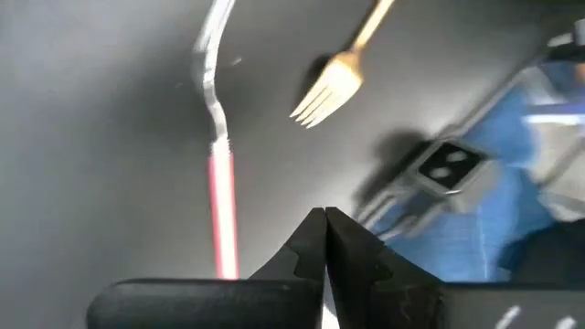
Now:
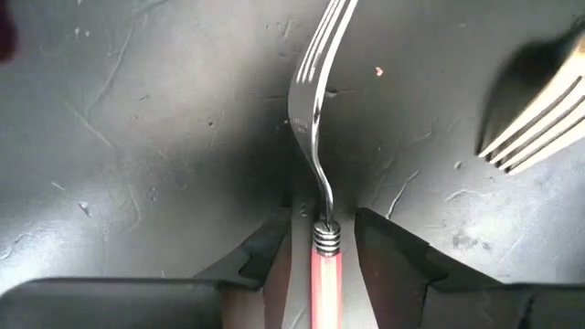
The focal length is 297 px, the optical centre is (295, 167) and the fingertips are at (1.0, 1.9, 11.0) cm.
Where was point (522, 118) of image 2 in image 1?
[308, 97]
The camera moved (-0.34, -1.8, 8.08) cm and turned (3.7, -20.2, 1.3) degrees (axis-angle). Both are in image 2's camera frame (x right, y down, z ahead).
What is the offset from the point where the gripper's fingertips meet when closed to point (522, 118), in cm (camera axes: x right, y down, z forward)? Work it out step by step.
Match in image 1: (308, 97)
Lens distortion: small
Without the rotation = (308, 97) rotated by (-3.7, 20.2, -1.3) degrees = (417, 111)
Disparity in x = 417 - 522 = -105 px
Pixels from centre = 417 - 295 = 122 px
Depth = (focal length * move right - pixels from centre * move ahead) / disparity = (297 * (-0.34) - 122 * 8.08) / (-105) = (-100.98 - 985.76) / (-105) = -1086.74 / (-105) = 10.3 cm
Right of the camera ≈ 8.0 cm
Down from the camera ≈ -1.8 cm
From the fingertips = (right, down, depth) - fingertips = (8.0, -1.8, 10.3) - (1.0, 1.9, 11.0) = (7.0, -3.7, -0.7) cm
Between the fingers? no
